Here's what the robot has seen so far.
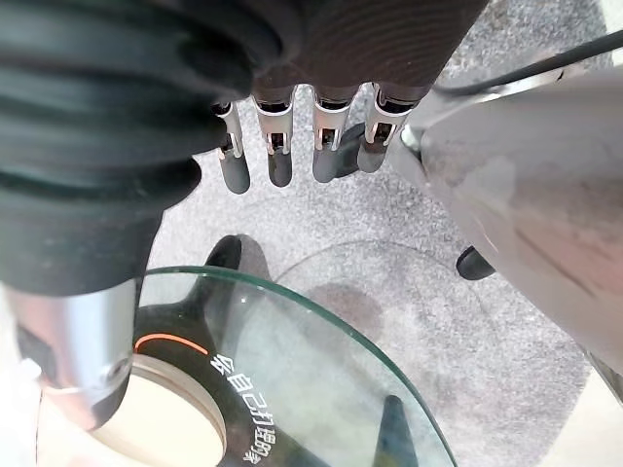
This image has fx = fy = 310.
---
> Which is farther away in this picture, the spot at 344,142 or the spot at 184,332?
The spot at 344,142.
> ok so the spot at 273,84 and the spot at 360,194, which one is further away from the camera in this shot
The spot at 360,194 is the farther one.
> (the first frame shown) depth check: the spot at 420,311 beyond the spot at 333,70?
yep
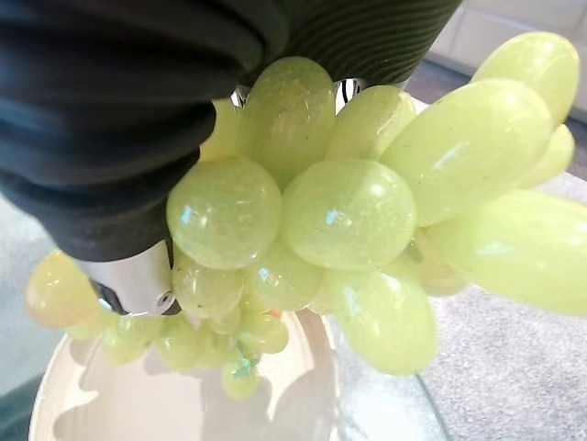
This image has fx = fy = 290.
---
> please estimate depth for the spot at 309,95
It's about 73 millimetres away.
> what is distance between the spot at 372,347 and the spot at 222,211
I get 53 millimetres.
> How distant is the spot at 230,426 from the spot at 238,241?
Estimated: 161 millimetres.
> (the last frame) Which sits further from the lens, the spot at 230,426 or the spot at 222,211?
It's the spot at 230,426.
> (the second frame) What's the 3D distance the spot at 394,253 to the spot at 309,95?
That's roughly 45 millimetres.
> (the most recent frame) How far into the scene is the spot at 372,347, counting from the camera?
The depth is 78 millimetres.
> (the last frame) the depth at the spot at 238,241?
72 millimetres.
